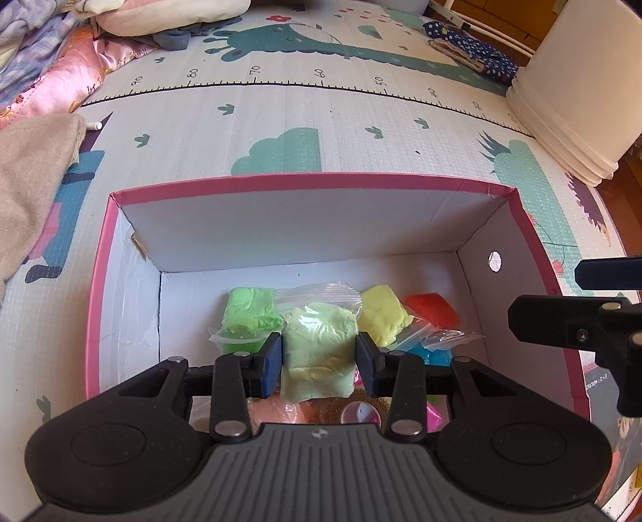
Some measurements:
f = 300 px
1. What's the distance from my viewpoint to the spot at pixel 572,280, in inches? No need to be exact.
12 in
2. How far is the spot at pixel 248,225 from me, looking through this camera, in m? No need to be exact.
0.19 m
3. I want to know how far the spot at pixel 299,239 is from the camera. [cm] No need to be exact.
22 cm
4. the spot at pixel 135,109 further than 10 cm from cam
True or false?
true
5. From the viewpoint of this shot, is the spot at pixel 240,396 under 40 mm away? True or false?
false
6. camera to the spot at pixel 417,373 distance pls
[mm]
85 mm
